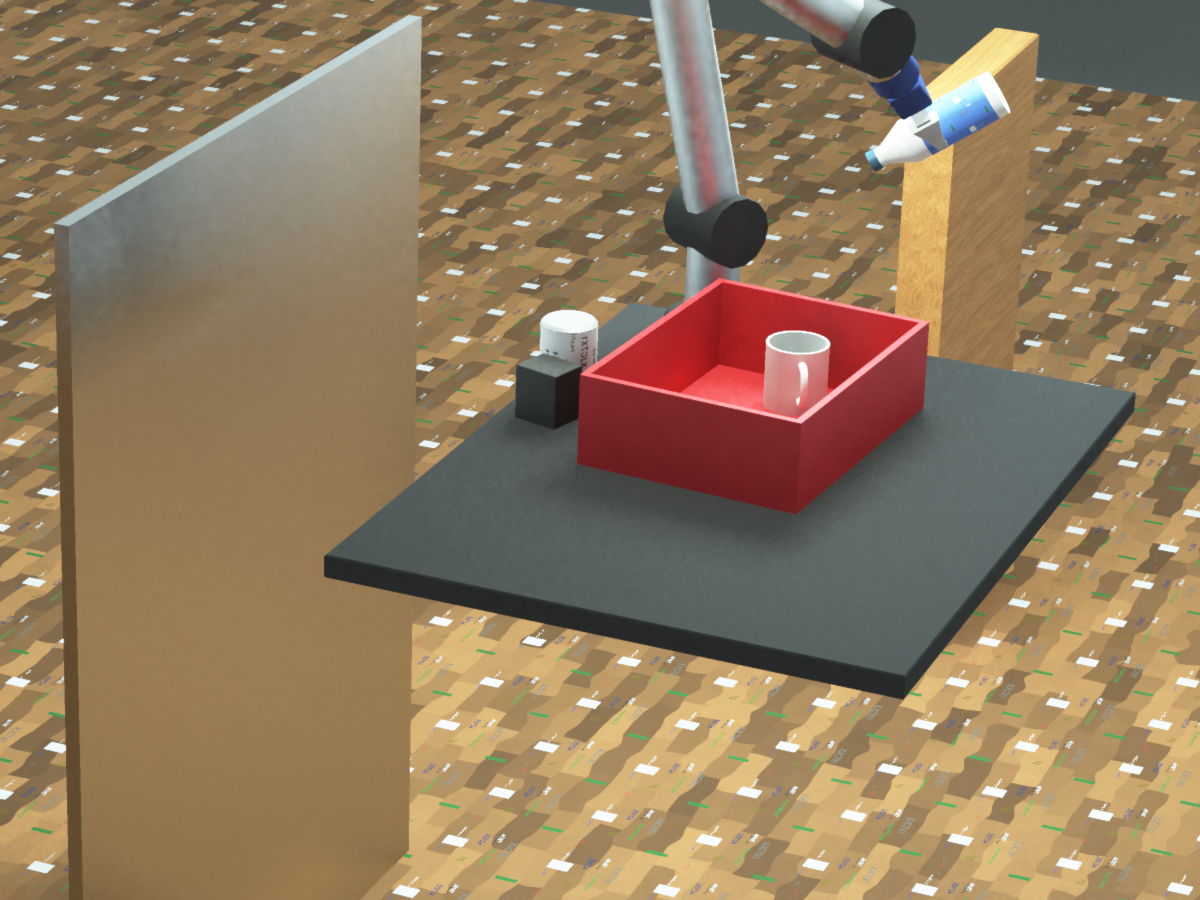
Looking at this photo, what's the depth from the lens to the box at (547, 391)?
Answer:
4.97 m
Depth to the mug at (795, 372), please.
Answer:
5.02 m
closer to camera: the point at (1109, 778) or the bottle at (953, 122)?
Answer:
the bottle at (953, 122)
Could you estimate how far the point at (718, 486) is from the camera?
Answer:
4.80 m
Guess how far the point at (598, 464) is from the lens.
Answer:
4.87 m
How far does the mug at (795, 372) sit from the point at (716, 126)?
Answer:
0.36 m
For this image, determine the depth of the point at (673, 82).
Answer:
5.10 m
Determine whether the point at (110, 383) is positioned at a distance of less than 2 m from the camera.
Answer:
no
